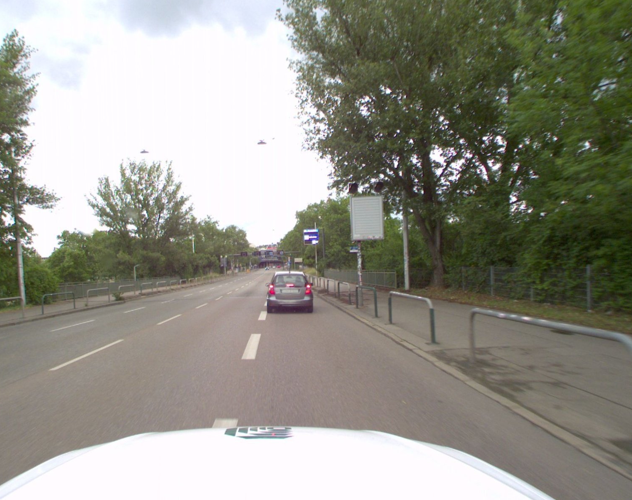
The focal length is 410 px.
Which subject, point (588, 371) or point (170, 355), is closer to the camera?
point (588, 371)

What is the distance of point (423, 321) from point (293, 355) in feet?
16.1

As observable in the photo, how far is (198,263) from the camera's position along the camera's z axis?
60.3 m

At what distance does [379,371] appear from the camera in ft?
20.7

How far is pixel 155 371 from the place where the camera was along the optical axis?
6.02 meters

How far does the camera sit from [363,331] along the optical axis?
1034cm

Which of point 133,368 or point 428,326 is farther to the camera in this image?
point 428,326

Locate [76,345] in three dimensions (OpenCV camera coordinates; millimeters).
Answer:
(-5485, 2127, 8463)

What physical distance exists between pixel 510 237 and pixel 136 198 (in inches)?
1979

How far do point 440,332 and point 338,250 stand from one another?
52.5m

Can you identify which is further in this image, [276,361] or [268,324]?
[268,324]

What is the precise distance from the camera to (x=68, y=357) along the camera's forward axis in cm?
695

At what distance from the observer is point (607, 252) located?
11.2 metres

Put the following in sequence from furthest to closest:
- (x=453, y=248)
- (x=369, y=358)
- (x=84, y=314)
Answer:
(x=453, y=248) > (x=84, y=314) > (x=369, y=358)

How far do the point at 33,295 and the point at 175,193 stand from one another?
32797 mm

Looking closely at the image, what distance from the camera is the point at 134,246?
58.7 m

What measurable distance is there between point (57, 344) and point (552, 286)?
14.0m

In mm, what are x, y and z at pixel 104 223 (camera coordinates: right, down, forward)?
(-30108, -3748, 53967)

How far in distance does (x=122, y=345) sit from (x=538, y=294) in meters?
12.8

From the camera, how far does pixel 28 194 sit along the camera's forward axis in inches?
969

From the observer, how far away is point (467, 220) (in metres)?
15.3

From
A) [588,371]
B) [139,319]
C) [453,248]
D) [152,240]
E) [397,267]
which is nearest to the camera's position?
[588,371]

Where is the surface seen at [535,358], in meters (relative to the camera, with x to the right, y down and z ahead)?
(3.29, 1.67, 6.83)
